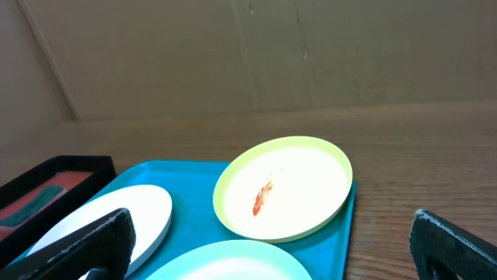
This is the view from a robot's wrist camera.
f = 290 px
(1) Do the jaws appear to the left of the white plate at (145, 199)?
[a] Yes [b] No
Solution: [b] No
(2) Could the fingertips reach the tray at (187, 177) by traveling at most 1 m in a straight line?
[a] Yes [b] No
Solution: [a] Yes
